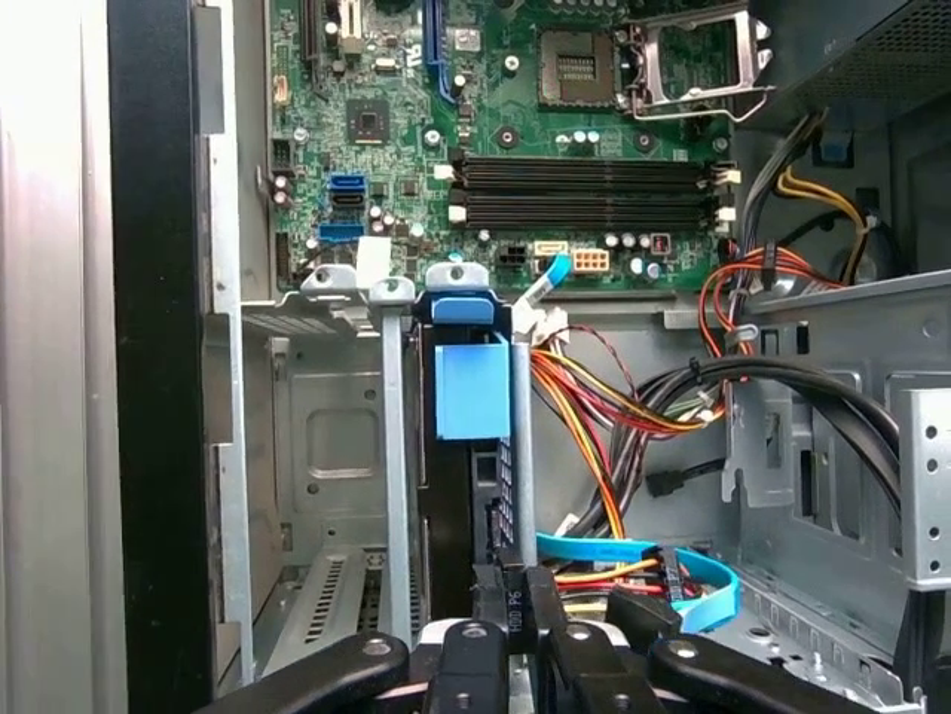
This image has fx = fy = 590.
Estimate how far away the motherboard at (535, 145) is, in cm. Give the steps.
Real span ≈ 23.9 cm
Edges: (272, 145), (728, 145)
Span in pixels = 728 - 272 = 456 px
Depth = focal length · real span / span in pixels = 590 · 23.9 / 456 = 30.9 cm
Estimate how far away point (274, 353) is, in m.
0.305
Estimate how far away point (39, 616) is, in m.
0.294
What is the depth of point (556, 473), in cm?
32.4
